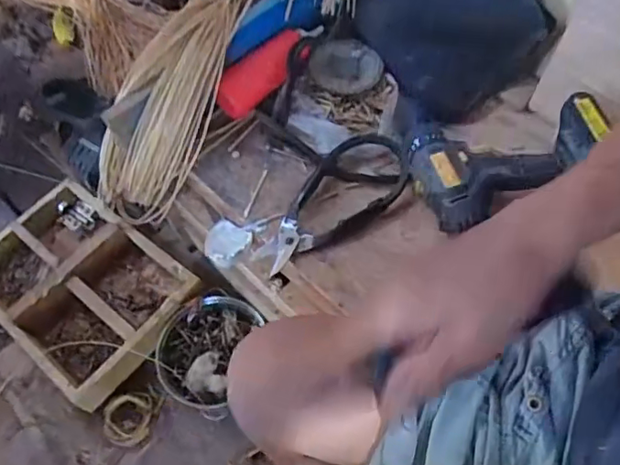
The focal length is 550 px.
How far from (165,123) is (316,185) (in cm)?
19.0

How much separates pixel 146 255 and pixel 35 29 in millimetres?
916

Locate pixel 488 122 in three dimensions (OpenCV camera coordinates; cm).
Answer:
(22.9, -14.1, 70.3)

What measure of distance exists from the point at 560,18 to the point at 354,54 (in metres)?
0.26

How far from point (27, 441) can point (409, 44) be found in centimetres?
80.2

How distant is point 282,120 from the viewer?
69.8 centimetres

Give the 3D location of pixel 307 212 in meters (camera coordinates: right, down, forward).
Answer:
(-0.003, -0.023, 0.664)

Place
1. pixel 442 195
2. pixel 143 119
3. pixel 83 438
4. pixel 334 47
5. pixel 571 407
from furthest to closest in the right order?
pixel 83 438
pixel 334 47
pixel 143 119
pixel 442 195
pixel 571 407

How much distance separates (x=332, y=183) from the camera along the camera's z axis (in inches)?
26.30

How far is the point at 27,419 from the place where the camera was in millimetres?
870

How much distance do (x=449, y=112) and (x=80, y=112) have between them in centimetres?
70.6

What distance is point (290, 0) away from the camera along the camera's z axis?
71.2 cm

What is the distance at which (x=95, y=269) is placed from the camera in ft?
3.06

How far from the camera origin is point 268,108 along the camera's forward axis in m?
0.70

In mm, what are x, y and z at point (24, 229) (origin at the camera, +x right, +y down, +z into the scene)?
(-487, -4, 975)

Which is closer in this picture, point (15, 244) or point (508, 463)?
point (508, 463)

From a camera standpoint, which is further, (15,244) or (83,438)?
(15,244)

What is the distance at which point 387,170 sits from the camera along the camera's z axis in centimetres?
67.4

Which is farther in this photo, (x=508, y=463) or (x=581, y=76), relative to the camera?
(x=581, y=76)

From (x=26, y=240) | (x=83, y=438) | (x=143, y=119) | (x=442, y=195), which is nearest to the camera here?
(x=442, y=195)

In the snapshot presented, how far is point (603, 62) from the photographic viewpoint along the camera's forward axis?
62.1 centimetres

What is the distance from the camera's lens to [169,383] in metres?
0.80

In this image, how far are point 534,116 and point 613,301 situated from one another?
0.34 metres
